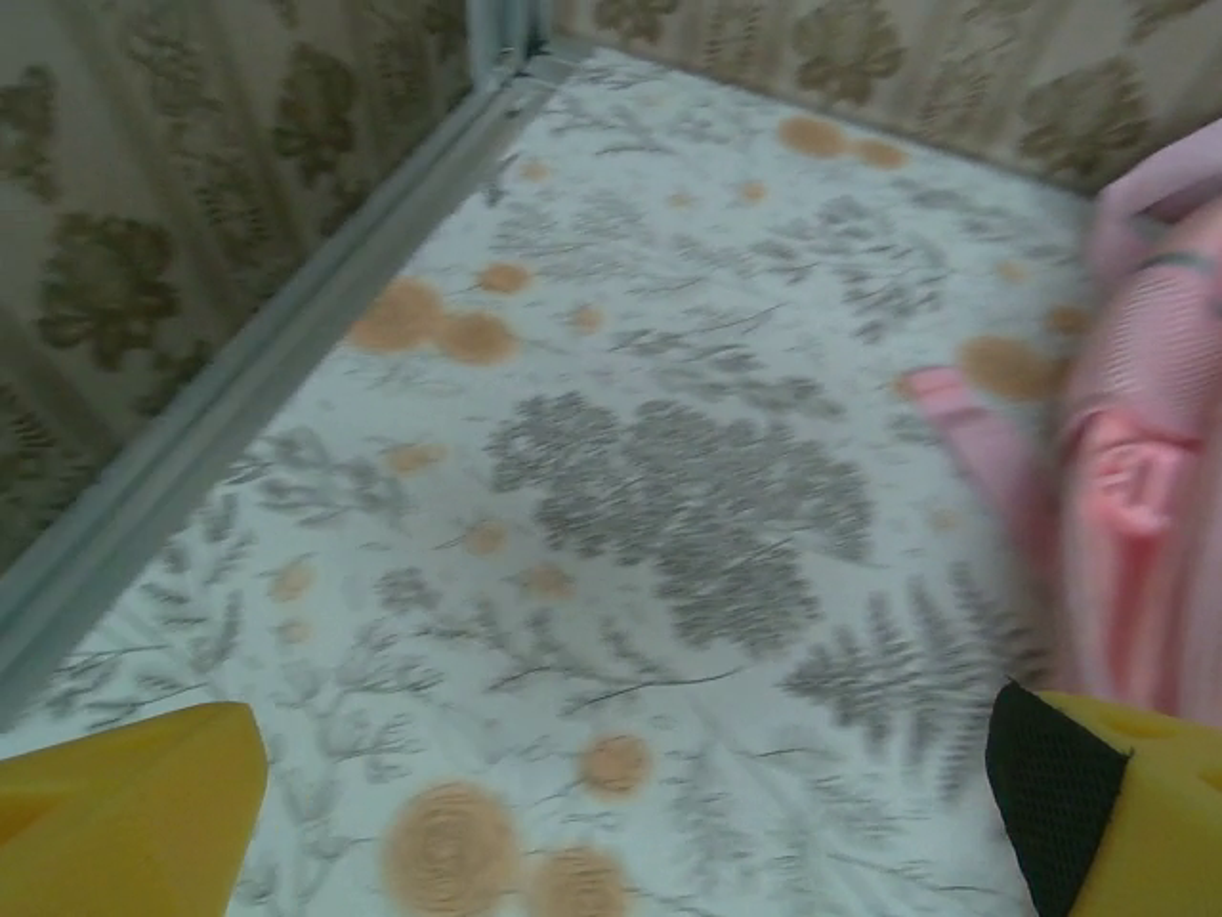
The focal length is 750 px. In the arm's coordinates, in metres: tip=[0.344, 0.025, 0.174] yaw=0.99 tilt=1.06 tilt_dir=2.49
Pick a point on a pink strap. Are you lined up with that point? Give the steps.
Pink strap: pixel (990, 447)
Where the gripper would land, going straight down: (570, 869)
Error right in the picture ≈ 0.175 m
Error up in the picture ≈ 0.159 m
Picture right, in the arm's axes = (cos(yaw), sin(yaw)) = (cos(0.99), sin(0.99)) = (0.549, 0.836)
Picture up, in the arm's axes = (-sin(yaw), cos(yaw)) = (-0.836, 0.549)
Move = error right × picture right + error up × picture up = 0.175 × (0.549, 0.836) + 0.159 × (-0.836, 0.549) = (-0.037, 0.234) m
Goal = tip + move = (0.344, 0.025) + (-0.037, 0.234) = (0.307, 0.259) m
Distance to move = √((-0.037)² + 0.234²) = 0.237 m
Lined up (within 0.02 m)? 0.237 ≥ 0.02, so no
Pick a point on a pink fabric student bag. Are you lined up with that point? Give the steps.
Pink fabric student bag: pixel (1117, 526)
Where the gripper would land, going straight down: (570, 869)
Error right in the picture ≈ 0.178 m
Error up in the picture ≈ 0.097 m
Picture right, in the arm's axes = (cos(yaw), sin(yaw)) = (cos(0.99), sin(0.99)) = (0.549, 0.836)
Picture up, in the arm's axes = (-sin(yaw), cos(yaw)) = (-0.836, 0.549)
Move = error right × picture right + error up × picture up = 0.178 × (0.549, 0.836) + 0.097 × (-0.836, 0.549) = (0.017, 0.202) m
Goal = tip + move = (0.344, 0.025) + (0.017, 0.202) = (0.361, 0.227) m
Distance to move = √(0.017² + 0.202²) = 0.203 m
Lined up (within 0.02 m)? 0.203 ≥ 0.02, so no
